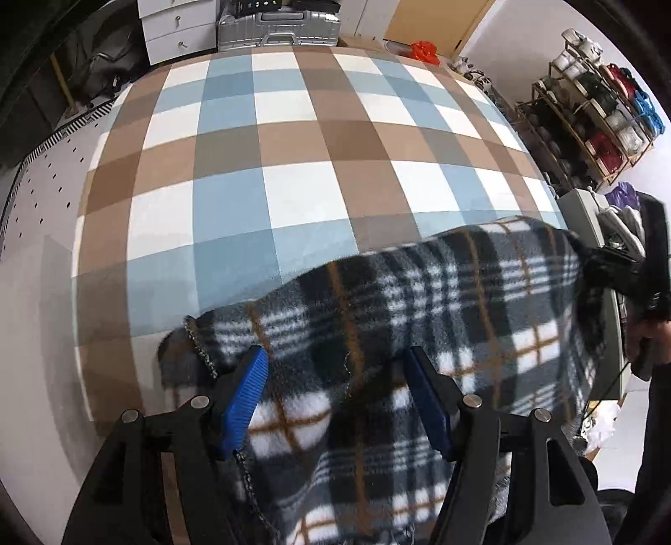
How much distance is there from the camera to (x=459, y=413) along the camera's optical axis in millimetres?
68

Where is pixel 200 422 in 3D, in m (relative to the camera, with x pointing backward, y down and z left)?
(-0.062, 0.041, 0.040)

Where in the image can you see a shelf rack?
(578, 134)

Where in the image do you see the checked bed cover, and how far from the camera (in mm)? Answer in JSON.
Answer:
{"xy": [293, 146], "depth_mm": 181}

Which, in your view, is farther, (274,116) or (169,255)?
(274,116)

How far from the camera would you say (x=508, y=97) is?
3.348ft

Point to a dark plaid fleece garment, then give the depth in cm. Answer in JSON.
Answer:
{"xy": [419, 302], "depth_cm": 12.6}

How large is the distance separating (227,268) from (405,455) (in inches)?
5.81

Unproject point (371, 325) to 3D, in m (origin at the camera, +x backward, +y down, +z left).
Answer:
(-0.121, 0.019, -0.018)

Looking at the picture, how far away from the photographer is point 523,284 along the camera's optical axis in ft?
0.47

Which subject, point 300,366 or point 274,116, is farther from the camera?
point 274,116

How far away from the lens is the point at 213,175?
161mm

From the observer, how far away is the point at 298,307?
0.397 ft

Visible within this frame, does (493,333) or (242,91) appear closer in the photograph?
(493,333)

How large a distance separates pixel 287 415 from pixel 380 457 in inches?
2.20

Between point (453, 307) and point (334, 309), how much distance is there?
67mm

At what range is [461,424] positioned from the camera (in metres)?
0.07

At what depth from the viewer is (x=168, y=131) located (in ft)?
0.53

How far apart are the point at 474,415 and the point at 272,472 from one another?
0.09m

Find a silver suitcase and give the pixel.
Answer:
(276, 25)

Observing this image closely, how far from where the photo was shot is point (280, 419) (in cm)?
10.6
